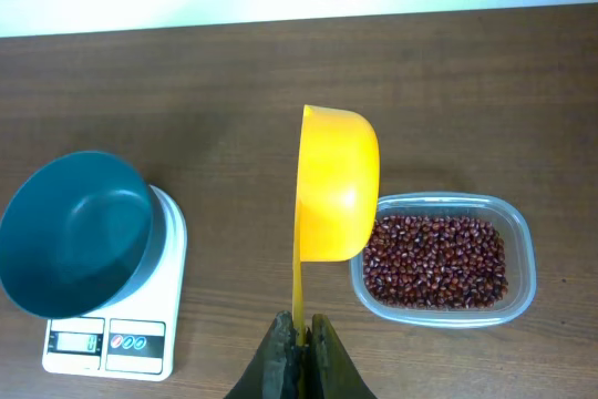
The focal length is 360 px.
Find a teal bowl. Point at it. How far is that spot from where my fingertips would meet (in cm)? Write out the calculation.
Where the fingertips would meet: pixel (306, 331), depth ≈ 9.5 cm
Teal bowl: pixel (80, 242), depth ≈ 41.5 cm
Forward = object depth - fingertip depth = 41.5 - 9.5 = 32.0 cm
Right of the fingertips ≈ -26.3 cm
Down from the fingertips ≈ 1.5 cm
Distance = √(forward² + right² + down²) = √(32.0² + (-26.3)² + 1.5²) = 41.4 cm
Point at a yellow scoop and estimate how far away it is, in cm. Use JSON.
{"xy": [338, 159], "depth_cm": 11.4}
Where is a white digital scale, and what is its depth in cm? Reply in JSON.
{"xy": [114, 343], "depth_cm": 39.7}
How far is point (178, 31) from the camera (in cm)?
54.4
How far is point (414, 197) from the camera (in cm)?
34.6
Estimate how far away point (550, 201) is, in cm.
40.2
